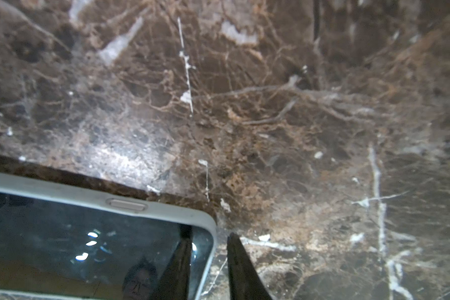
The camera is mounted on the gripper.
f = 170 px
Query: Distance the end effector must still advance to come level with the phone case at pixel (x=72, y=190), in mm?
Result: 8 millimeters
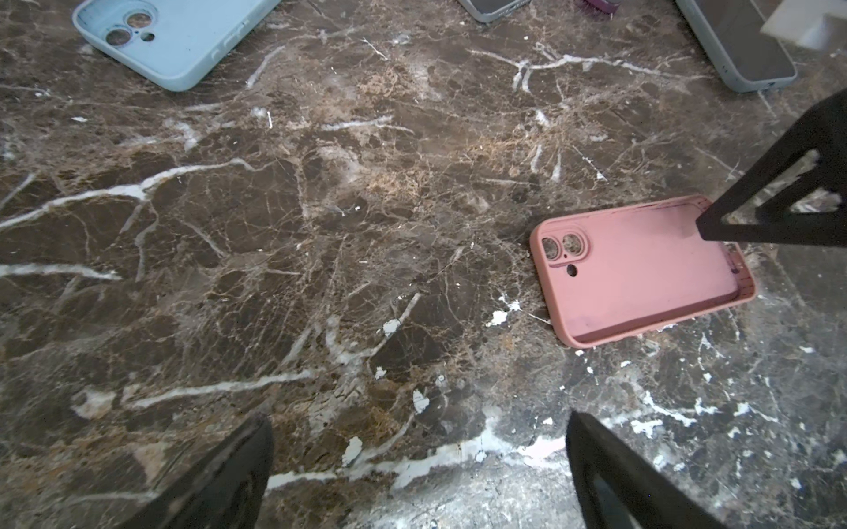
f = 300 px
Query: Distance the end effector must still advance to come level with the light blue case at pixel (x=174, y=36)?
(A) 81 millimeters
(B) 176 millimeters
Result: (B)
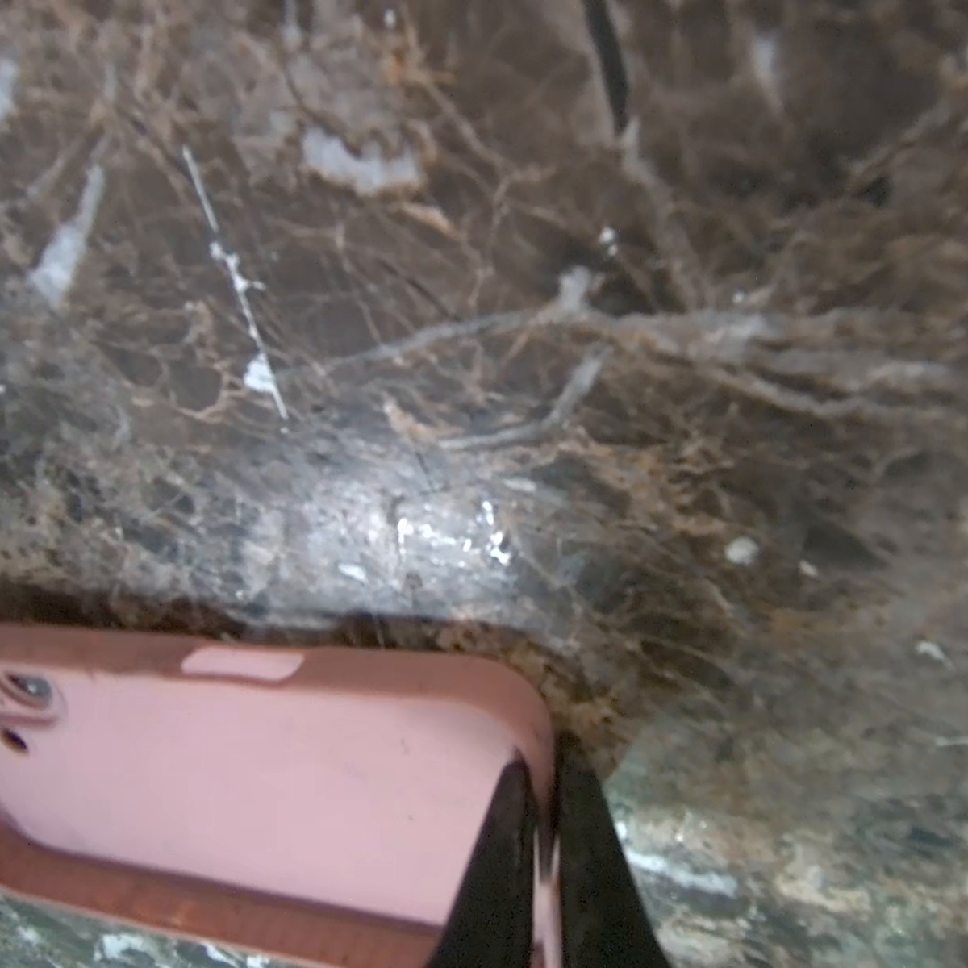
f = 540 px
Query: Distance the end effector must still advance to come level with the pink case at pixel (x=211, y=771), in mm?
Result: 14 millimeters
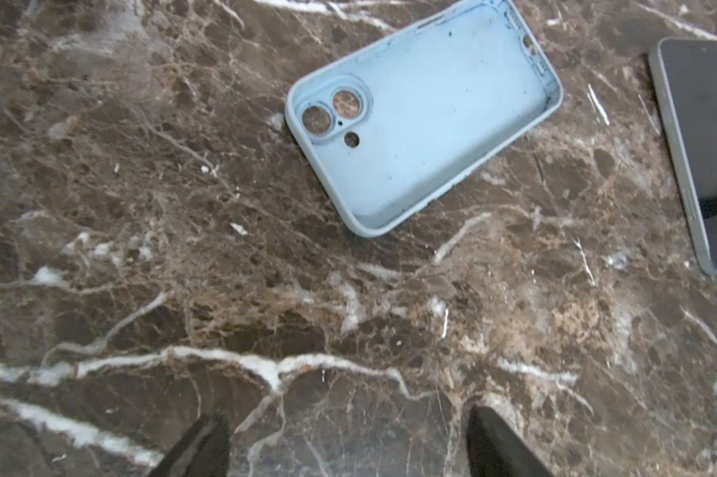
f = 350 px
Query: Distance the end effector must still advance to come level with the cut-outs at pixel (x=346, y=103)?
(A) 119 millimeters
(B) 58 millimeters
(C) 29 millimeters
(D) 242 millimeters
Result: (A)
